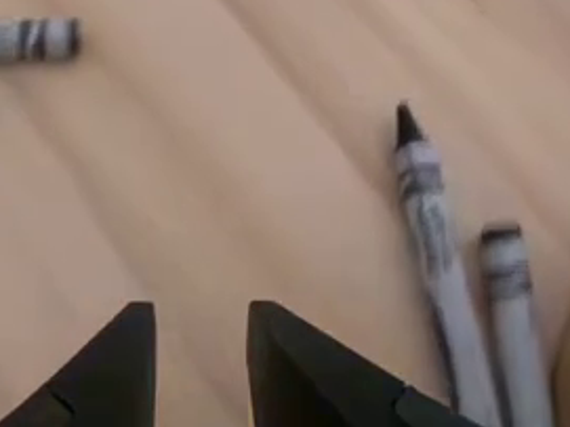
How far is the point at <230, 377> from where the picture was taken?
14.0 centimeters

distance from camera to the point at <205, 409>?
13.6 centimeters

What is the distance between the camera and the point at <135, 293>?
14.0 centimeters

